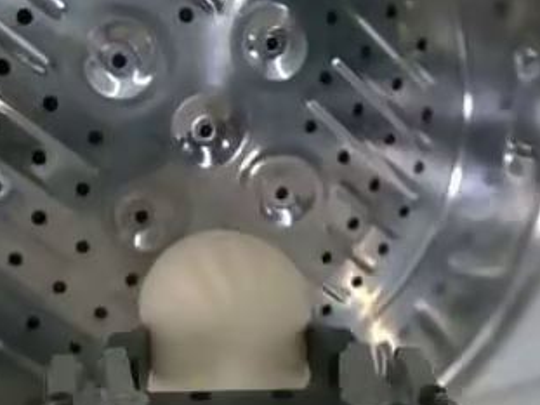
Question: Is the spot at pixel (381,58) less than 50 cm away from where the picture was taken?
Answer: yes

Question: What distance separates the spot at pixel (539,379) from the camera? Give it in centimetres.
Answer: 59.8 cm

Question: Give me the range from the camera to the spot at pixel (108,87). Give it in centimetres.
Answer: 25.4 cm

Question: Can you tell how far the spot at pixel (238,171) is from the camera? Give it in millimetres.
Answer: 283 mm

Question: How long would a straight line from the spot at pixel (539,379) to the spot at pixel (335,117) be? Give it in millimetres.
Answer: 445 mm

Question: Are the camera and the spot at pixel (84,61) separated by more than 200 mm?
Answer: yes

